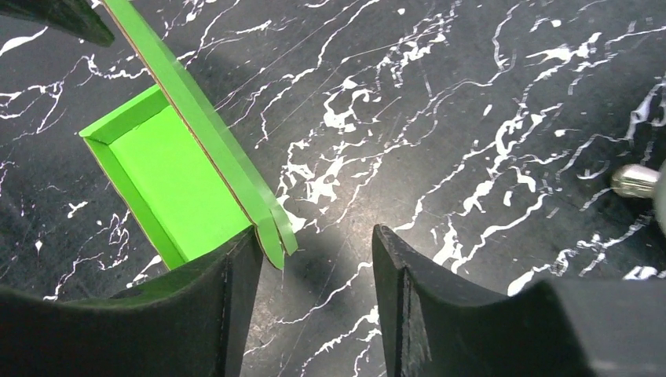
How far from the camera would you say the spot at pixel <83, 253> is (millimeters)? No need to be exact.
235 mm
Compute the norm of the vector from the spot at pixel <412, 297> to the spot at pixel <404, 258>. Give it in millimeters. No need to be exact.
19 mm
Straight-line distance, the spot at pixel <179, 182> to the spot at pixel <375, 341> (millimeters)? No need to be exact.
179 mm
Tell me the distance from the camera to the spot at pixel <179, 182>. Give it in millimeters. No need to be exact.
242 mm
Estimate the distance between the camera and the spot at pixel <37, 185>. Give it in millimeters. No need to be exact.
238 mm
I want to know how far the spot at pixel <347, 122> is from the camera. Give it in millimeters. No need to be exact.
254 mm
